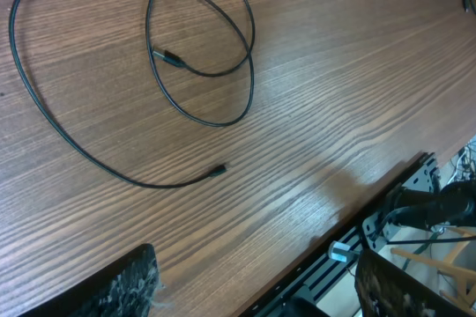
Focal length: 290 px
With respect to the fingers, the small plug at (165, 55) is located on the left.
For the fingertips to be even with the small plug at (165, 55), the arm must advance 25.6 centimeters.
